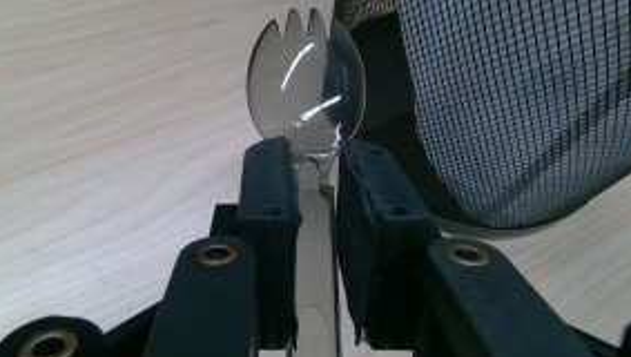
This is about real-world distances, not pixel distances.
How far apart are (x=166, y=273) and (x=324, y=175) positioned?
17.9cm

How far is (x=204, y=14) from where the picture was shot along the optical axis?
373mm

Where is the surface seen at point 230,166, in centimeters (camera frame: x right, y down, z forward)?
(-5.3, -0.8, 29.9)

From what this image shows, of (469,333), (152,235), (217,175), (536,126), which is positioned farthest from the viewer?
(217,175)

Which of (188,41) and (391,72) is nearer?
(391,72)

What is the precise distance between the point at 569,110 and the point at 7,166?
0.970 feet

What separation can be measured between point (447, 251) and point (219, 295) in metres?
0.04

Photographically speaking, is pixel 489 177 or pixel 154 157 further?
pixel 154 157

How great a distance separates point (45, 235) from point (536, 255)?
0.918 feet

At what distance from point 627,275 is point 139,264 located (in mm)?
277

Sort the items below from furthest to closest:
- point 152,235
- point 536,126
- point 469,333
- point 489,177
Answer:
point 152,235
point 489,177
point 536,126
point 469,333

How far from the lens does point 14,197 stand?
26.5cm

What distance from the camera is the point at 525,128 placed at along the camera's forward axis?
0.683ft

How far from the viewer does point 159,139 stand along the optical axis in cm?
30.2

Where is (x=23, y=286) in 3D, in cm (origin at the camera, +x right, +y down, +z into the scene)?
(-15.2, 5.6, 24.0)

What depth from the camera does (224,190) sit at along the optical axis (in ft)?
0.94

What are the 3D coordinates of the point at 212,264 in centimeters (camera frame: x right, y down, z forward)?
(-1.5, 1.2, 6.9)

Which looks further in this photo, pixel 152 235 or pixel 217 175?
pixel 217 175

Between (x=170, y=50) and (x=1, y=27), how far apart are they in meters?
0.13

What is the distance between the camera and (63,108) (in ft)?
1.00

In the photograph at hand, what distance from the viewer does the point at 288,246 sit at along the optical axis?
78mm

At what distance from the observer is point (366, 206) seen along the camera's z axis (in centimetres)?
8.4

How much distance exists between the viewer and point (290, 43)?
114mm
